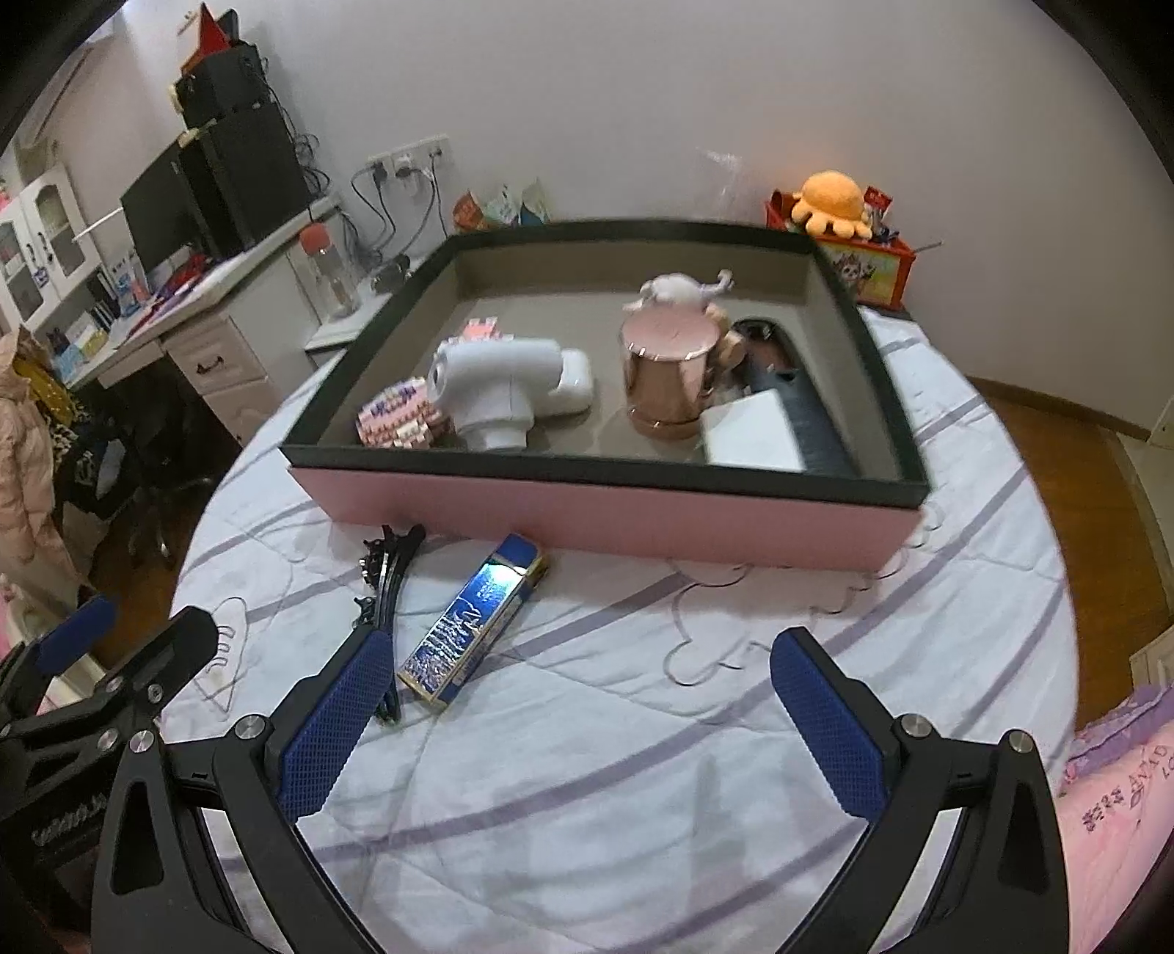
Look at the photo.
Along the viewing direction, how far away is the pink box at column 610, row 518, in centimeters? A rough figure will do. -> The depth is 17 centimeters.
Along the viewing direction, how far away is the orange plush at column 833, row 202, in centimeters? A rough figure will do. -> The depth is 69 centimeters.
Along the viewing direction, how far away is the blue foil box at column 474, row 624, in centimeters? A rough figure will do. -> The depth is 17 centimeters.
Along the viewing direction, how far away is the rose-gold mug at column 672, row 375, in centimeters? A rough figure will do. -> The depth is 19 centimeters.
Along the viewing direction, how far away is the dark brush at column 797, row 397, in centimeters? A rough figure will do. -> The depth is 21 centimeters.
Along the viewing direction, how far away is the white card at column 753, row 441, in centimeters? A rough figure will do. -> The depth is 18 centimeters.
